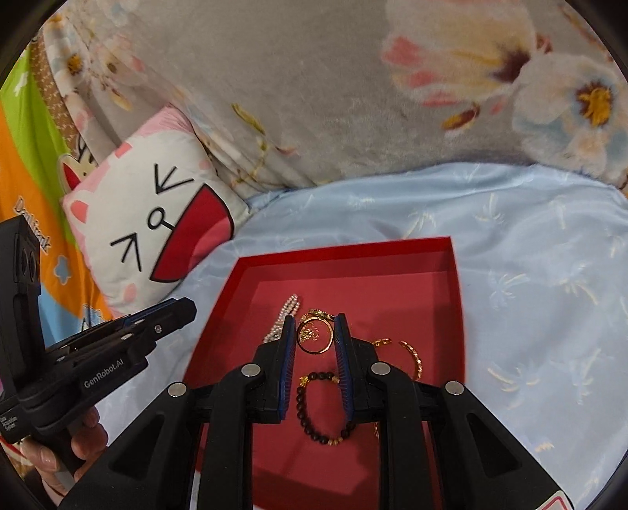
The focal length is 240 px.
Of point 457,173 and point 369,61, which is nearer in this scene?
point 369,61

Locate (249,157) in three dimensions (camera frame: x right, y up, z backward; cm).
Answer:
(-11.8, 19.2, -39.6)

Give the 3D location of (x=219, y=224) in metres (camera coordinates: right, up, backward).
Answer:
(-0.166, 0.068, -0.394)

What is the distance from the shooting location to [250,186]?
478 mm

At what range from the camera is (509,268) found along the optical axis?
182 mm

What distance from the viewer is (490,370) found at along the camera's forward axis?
0.15 metres

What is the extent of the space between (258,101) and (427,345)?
1.169 feet

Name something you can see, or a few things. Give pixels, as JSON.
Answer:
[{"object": "gold ring", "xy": [314, 336]}]

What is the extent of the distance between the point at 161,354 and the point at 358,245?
1.067 ft

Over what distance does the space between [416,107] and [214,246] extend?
37.3 cm

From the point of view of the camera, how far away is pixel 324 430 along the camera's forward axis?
17.0cm

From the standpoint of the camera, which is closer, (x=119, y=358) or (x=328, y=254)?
(x=119, y=358)

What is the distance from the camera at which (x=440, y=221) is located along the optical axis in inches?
9.36

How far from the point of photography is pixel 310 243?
0.30m

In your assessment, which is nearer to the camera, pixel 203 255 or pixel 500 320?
pixel 500 320

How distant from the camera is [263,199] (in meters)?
0.45

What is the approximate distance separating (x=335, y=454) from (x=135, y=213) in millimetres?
435

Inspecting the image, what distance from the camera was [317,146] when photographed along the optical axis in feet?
1.07
